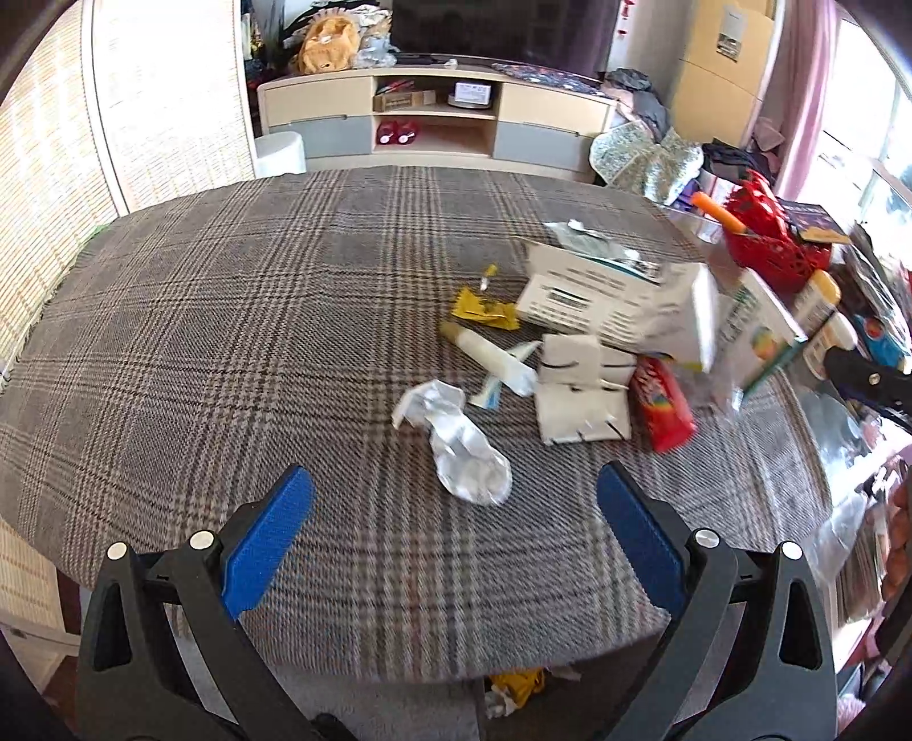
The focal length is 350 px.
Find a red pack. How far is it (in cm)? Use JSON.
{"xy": [664, 402], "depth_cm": 19.0}
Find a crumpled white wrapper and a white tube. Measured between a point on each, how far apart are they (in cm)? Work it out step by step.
Crumpled white wrapper: at (462, 451), depth ≈ 17.8 cm
White tube: at (491, 354), depth ≈ 18.5 cm
Difference across the image ≈ 5.2 cm
Depth difference = 18.5 - 17.8 = 0.7 cm
Total distance = sqrt(difference across the image^2 + depth difference^2) = sqrt(5.2^2 + 0.7^2) = 5.2 cm
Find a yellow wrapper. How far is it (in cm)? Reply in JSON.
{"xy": [485, 308], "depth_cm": 24.7}
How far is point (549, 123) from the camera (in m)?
1.151
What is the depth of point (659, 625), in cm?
13.4
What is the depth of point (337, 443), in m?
0.189
